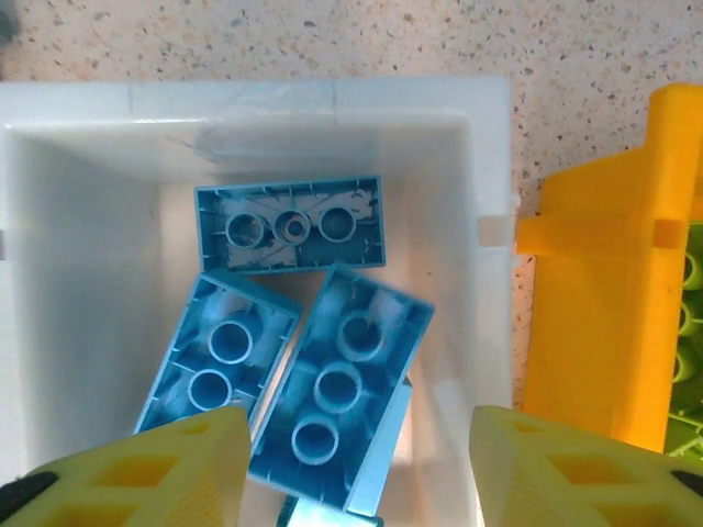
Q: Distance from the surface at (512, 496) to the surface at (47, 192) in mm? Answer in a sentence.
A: Measured point to point, the surface at (47, 192) and the surface at (512, 496) are 119 mm apart.
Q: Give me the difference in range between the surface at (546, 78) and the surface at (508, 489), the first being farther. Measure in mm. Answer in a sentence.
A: The difference in camera distance, the surface at (546, 78) minus the surface at (508, 489), is 101 mm.
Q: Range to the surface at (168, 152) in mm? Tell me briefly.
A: The depth of the surface at (168, 152) is 115 mm.
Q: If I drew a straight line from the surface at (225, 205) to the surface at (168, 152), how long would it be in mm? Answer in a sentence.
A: The direct distance between the surface at (225, 205) and the surface at (168, 152) works out to 35 mm.
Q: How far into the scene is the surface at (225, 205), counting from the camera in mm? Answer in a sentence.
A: The z-distance from the camera to the surface at (225, 205) is 149 mm.
